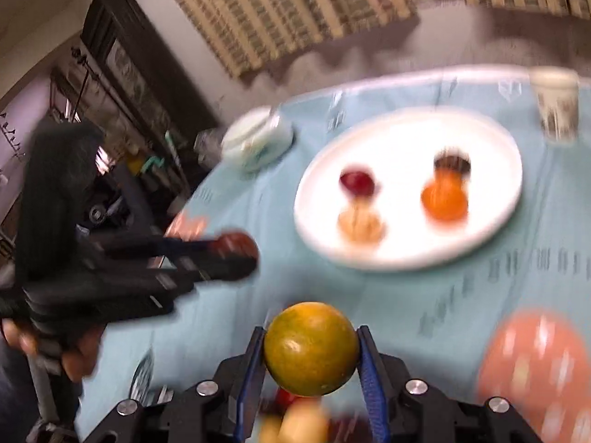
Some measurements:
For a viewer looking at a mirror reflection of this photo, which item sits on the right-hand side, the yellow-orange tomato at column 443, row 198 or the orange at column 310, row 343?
the orange
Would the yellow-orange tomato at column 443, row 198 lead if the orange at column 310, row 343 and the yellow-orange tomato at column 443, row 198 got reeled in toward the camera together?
no
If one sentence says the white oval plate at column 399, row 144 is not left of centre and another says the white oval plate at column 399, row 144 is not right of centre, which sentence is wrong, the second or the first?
the second
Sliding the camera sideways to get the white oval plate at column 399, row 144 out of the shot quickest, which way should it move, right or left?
left
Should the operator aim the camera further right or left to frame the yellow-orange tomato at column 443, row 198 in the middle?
right
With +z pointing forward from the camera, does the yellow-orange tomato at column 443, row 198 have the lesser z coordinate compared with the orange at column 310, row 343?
no
